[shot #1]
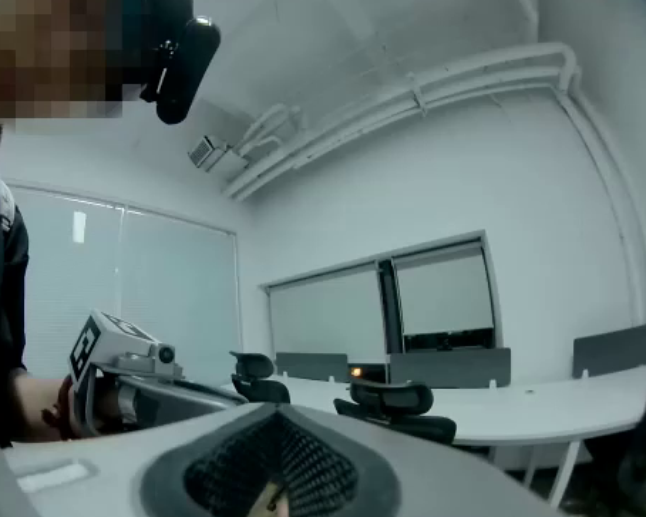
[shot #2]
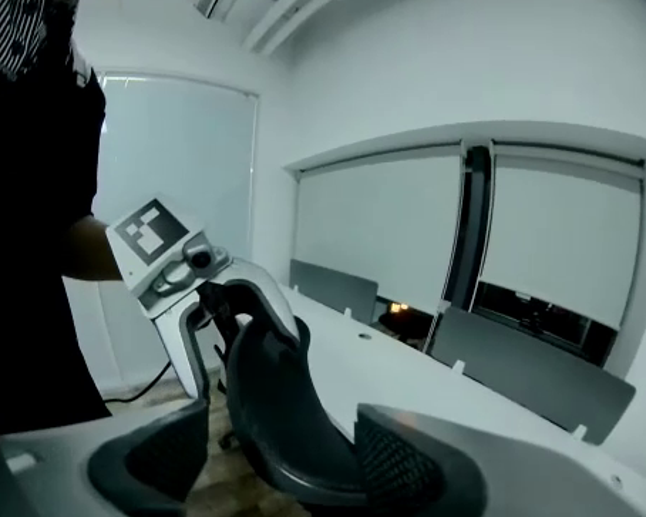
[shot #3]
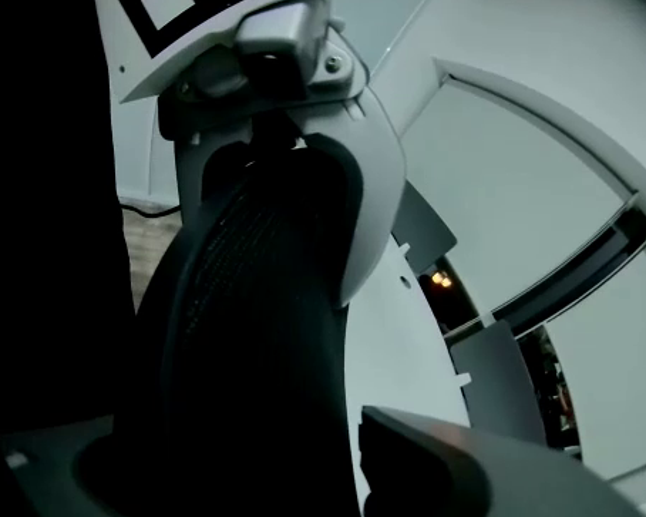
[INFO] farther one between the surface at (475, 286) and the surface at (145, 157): surface at (145, 157)
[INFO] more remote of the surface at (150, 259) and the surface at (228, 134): surface at (150, 259)
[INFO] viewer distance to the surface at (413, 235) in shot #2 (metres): 1.20
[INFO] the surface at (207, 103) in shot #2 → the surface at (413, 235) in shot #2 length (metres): 1.73
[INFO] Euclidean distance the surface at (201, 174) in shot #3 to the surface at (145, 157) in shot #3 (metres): 1.66
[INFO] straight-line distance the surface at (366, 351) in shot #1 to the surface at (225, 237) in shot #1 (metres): 1.88
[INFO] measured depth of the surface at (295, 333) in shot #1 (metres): 2.20
